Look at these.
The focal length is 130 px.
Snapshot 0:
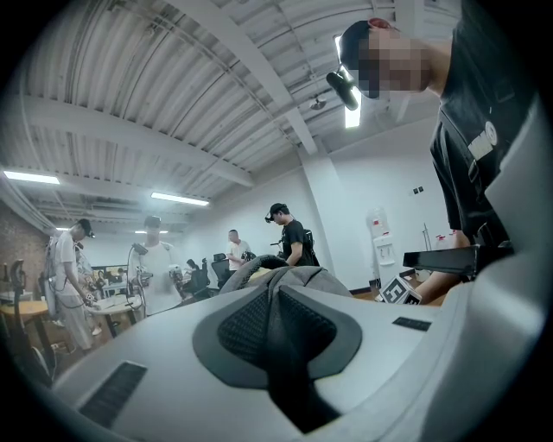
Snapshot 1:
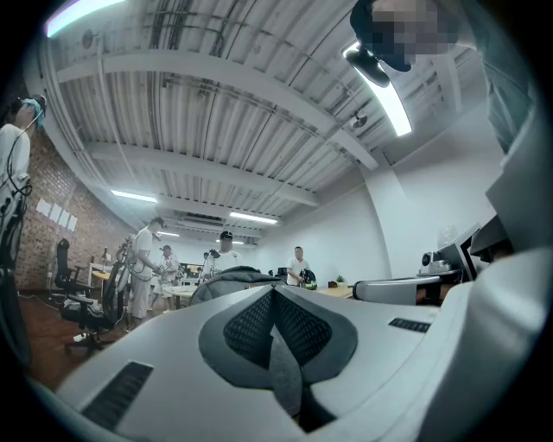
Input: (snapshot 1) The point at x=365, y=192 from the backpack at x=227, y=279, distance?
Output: approx. 9.5 feet
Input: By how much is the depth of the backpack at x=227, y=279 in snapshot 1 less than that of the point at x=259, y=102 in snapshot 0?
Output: 3.6 feet
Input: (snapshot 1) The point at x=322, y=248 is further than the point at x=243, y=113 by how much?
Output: approx. 5.2 feet
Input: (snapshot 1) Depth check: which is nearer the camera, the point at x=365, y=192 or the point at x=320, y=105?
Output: the point at x=320, y=105
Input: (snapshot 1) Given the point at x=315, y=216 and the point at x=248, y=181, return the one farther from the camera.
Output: the point at x=315, y=216
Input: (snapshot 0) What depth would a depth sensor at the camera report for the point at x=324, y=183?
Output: approx. 7.6 feet
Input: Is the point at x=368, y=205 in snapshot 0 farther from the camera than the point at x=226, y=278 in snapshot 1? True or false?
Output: true
